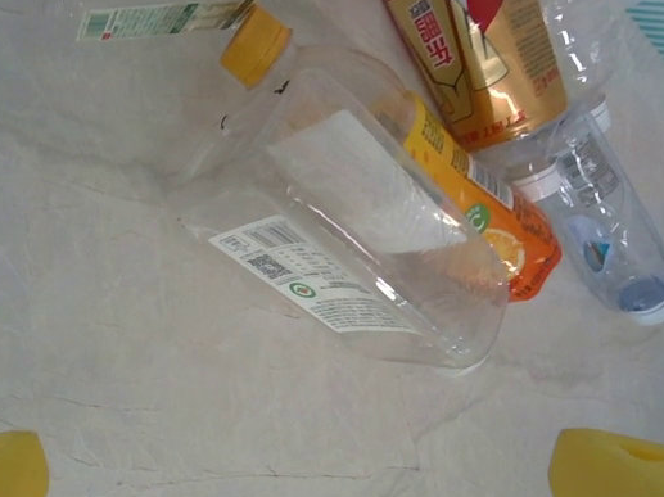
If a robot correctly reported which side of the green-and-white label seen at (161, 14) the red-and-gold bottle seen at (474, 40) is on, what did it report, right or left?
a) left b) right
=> b
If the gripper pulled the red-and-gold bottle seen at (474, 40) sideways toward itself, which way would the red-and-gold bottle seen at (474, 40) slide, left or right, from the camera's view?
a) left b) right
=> a
